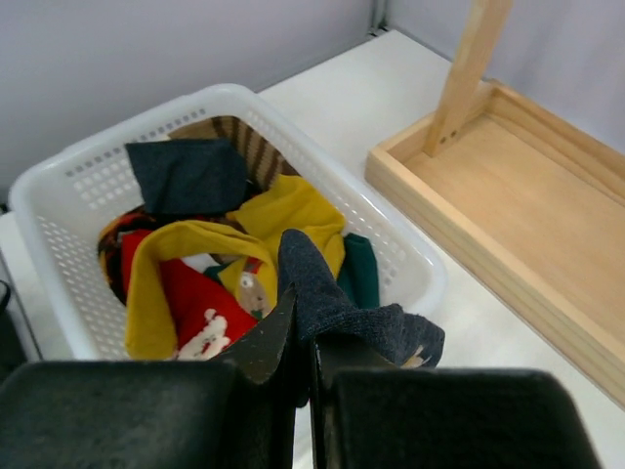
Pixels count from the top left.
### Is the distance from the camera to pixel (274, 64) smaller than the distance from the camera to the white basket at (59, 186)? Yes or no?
No.

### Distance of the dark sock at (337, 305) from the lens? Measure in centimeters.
11.2

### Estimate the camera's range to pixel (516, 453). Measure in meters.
0.029

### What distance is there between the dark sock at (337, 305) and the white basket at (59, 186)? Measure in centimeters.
37.9

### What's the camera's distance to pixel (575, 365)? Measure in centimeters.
36.1

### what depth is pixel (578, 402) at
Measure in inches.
13.6

